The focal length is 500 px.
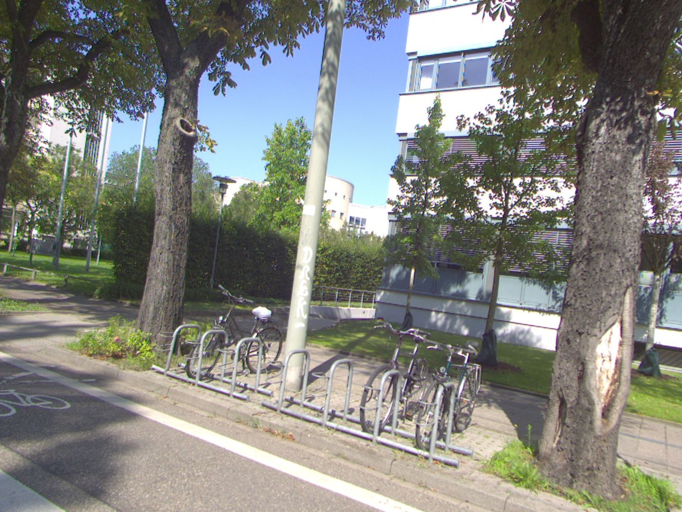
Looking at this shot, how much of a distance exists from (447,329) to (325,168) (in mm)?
12317

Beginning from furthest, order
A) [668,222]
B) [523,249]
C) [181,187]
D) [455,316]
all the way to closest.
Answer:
[455,316]
[668,222]
[523,249]
[181,187]

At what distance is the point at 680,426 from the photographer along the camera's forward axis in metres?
7.12

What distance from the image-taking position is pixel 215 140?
7.73 meters

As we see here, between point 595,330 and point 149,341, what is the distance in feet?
19.4

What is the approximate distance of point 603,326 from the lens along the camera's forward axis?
4.06 meters

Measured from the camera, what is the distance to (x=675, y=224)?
38.6ft

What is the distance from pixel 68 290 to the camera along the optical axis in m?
16.3

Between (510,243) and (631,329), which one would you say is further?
(510,243)

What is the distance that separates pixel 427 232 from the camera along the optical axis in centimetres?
1547

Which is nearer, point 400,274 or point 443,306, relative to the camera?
point 443,306

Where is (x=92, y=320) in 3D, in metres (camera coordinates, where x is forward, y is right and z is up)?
(10.71, -5.28, -1.32)

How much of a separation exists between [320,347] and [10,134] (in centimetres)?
802

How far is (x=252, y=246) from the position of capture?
20352mm

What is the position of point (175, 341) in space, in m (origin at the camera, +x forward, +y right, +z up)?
(6.49, -2.15, -1.07)

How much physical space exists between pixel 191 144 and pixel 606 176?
5.71 metres

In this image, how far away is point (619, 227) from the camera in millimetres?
4088

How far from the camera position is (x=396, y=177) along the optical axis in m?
15.6

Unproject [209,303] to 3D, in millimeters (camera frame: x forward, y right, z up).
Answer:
(17495, -4608, -1593)

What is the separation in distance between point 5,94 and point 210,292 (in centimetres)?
888

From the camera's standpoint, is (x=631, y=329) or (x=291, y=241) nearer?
(x=631, y=329)

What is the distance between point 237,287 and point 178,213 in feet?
44.2

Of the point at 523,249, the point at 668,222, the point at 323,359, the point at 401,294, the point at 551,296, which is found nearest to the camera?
the point at 323,359
